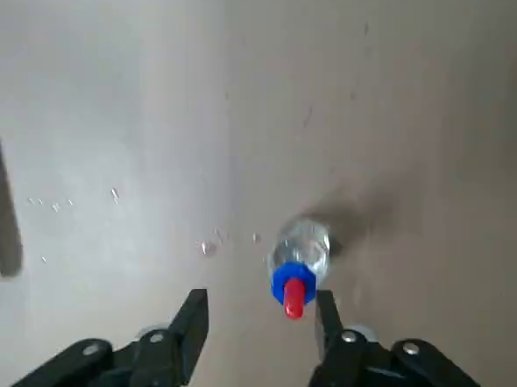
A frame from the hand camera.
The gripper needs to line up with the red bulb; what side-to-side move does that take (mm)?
Something like 18 millimetres right.
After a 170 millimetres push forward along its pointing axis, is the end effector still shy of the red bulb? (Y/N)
N.
